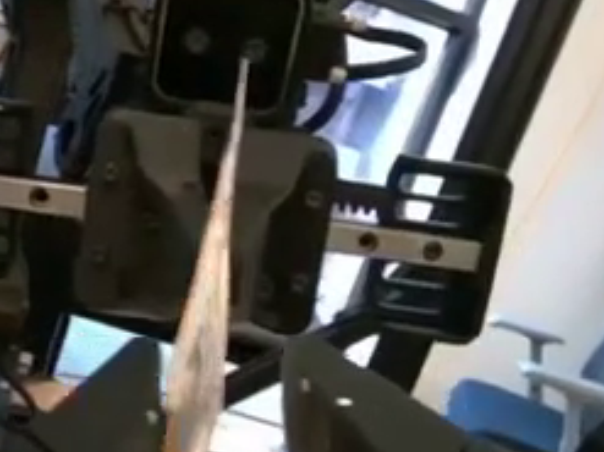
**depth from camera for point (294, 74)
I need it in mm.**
~265 mm.

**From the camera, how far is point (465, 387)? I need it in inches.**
~116.3 in.

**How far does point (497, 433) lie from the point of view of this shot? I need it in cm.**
~258.0 cm.

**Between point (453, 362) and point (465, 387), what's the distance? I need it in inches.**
~9.5 in.

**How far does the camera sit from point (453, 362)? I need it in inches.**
~125.6 in.

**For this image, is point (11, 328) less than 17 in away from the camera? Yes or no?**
No.

